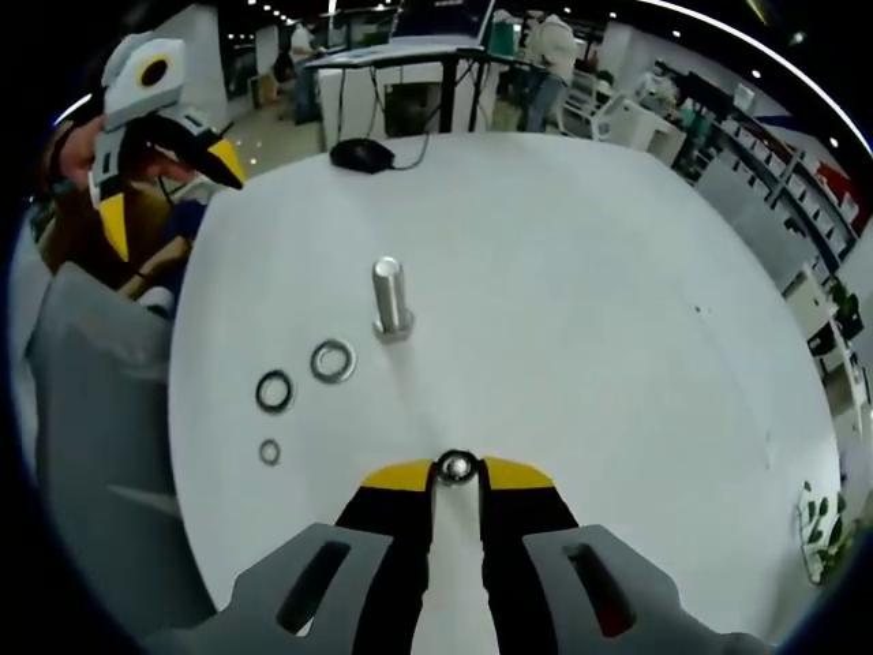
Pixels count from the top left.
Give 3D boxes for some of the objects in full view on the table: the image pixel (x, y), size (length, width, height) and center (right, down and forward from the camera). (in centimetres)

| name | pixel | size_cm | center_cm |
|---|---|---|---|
| silver metal bolt | [393, 324] | [2.9, 2.1, 6.8] | [-3.2, -1.5, 19.9] |

